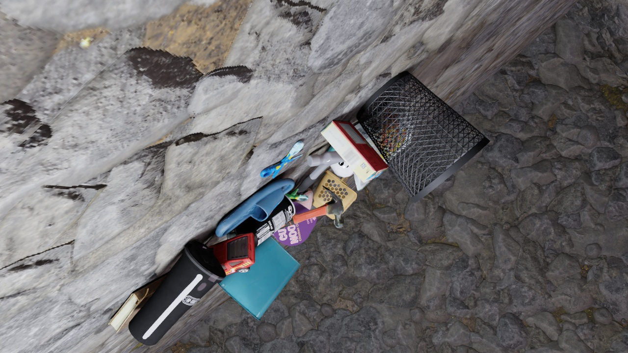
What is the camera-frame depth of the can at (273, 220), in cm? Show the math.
Edges: (236, 234), (286, 197)
Real size parallel to the image plane ≈ 15.4 cm
Apparent size = √((286 - 236)² + (234 - 197)²) = 62 px
Focal length ≈ 450 px
Distance = focal length × real size / apparent size = 450 × 15.4 / 62 = 111.8 cm
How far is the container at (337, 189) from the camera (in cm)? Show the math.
Edges: (318, 184), (353, 203)
Real size parallel to the image plane ≈ 13.1 cm
Apparent size = √((353 - 318)² + (203 - 184)²) = 40 px
Distance = focal length × real size / apparent size = 450 × 13.1 / 40 = 147.4 cm
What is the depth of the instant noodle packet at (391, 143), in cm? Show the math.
Edges: (407, 129), (354, 183)
Real size parallel to the image plane ≈ 19.5 cm
Apparent size = √((407 - 354)² + (183 - 129)²) = 76 px
Distance = focal length × real size / apparent size = 450 × 19.5 / 76 = 115.5 cm
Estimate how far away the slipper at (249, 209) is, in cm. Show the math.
Edges: (218, 237), (293, 180)
Real size parallel to the image plane ≈ 21.3 cm
Apparent size = √((293 - 218)² + (237 - 180)²) = 94 px
Distance = focal length × real size / apparent size = 450 × 21.3 / 94 = 102.0 cm
